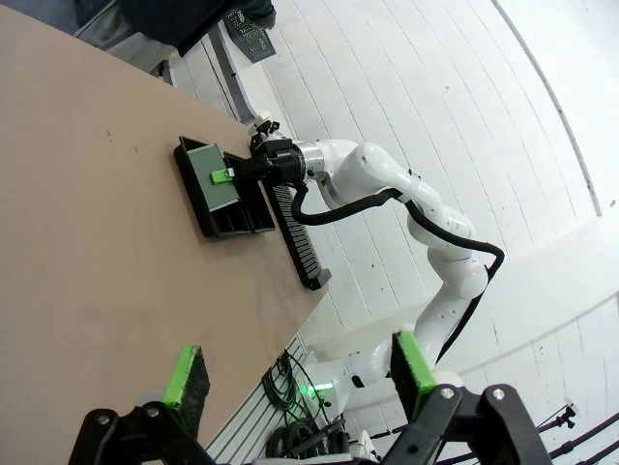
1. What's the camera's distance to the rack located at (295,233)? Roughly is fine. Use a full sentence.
Along the camera's viewing axis, the rack located at (295,233) is 101 centimeters out.
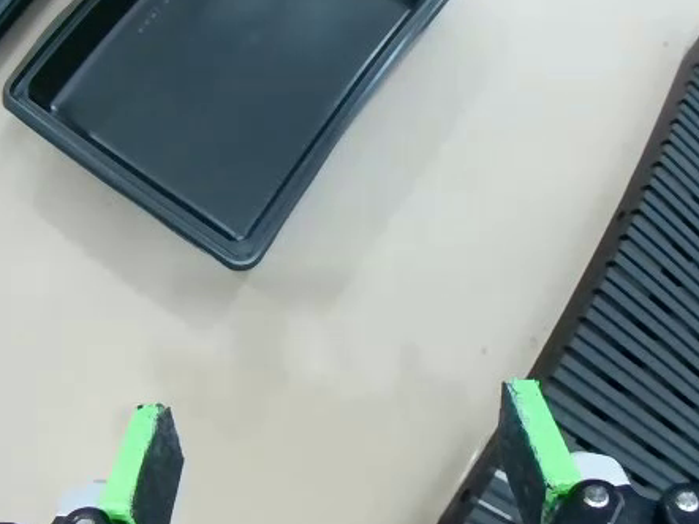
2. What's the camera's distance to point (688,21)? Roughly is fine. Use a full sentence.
Along the camera's viewing axis, point (688,21) is 31 centimeters out.
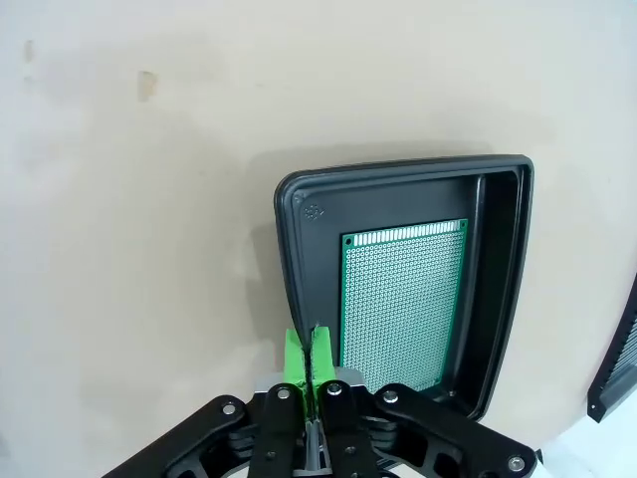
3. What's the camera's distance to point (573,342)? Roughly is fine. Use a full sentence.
Along the camera's viewing axis, point (573,342) is 31 centimeters out.
